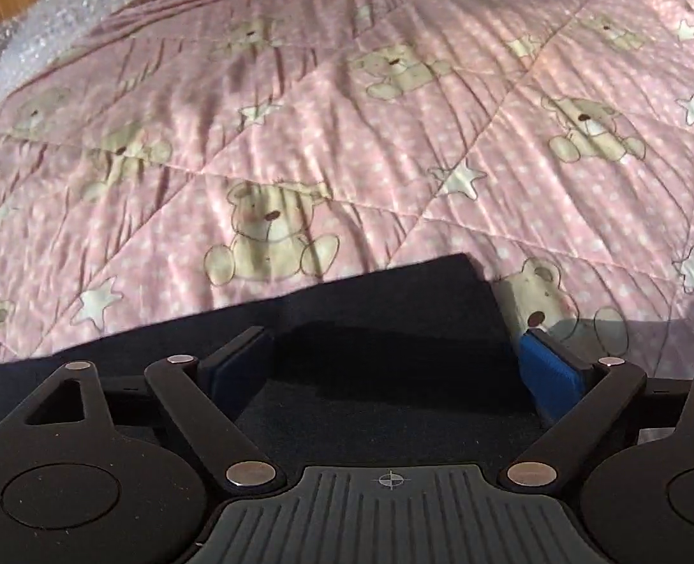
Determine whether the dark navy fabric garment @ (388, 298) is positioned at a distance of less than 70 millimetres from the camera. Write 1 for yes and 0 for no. 0
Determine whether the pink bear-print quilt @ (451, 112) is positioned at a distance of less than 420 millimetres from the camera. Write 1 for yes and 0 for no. 1
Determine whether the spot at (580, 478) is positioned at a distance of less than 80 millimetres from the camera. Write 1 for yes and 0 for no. 1
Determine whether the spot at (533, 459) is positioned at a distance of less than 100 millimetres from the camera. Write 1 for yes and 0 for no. 1
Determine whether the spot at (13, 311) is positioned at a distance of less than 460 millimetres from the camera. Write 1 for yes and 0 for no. 1
